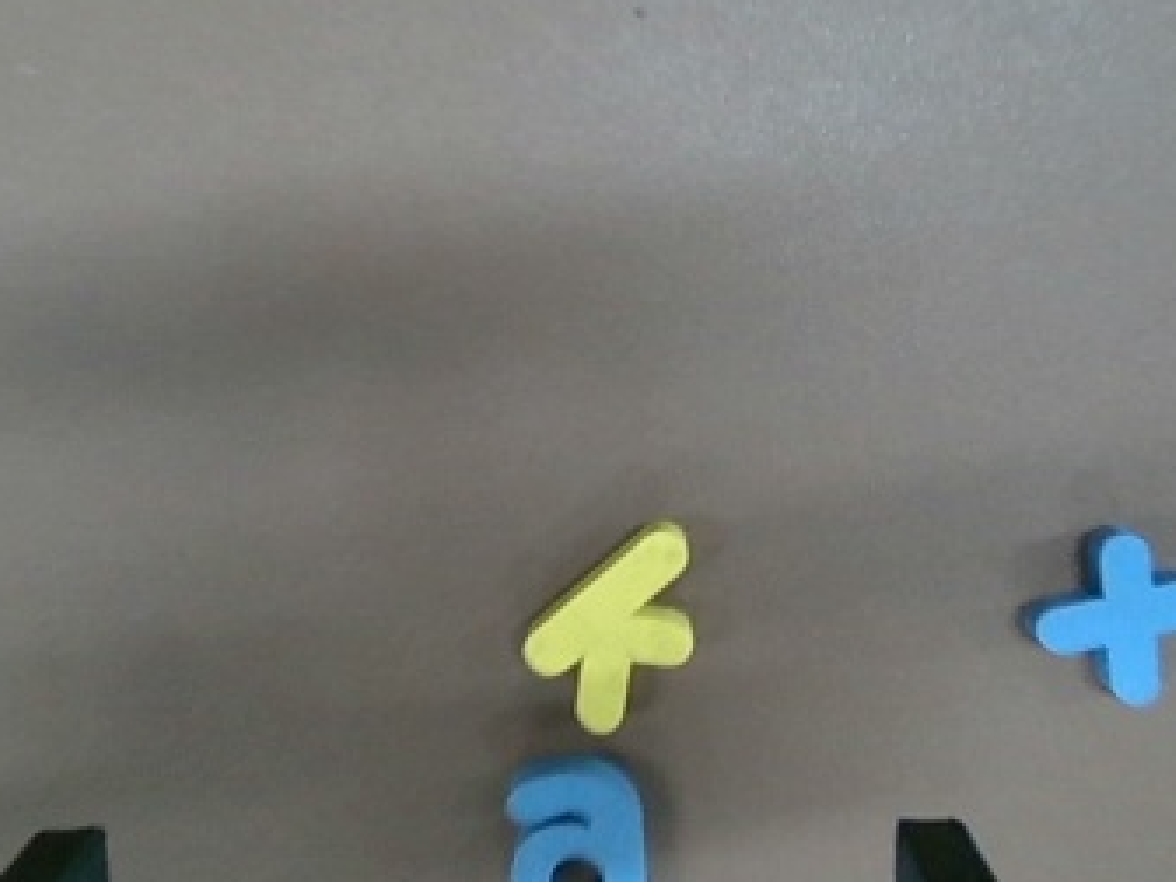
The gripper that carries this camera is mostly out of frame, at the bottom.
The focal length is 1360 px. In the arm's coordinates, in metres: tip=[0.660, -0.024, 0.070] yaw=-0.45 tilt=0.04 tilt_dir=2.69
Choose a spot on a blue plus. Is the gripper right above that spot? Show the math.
Blue plus: pixel (1128, 621)
Spot straight below the gripper: (538, 671)
Error right in the picture ≈ 0.098 m
Error up in the picture ≈ 0.008 m
Picture right, in the arm's axes = (cos(yaw), sin(yaw)) = (cos(-0.45), sin(-0.45)) = (0.900, -0.435)
Picture up, in the arm's axes = (-sin(yaw), cos(yaw)) = (0.435, 0.900)
Move = error right * picture right + error up * picture up = 0.098 * (0.900, -0.435) + 0.008 * (0.435, 0.900) = (0.092, -0.035) m
New position = tip + move = (0.660, -0.024) + (0.092, -0.035) = (0.752, -0.059) m
Length of the move = sqrt(0.092^2 + (-0.035)^2) = 0.098 m
Lined up (within 0.02 m)? 0.098 >= 0.02, so no
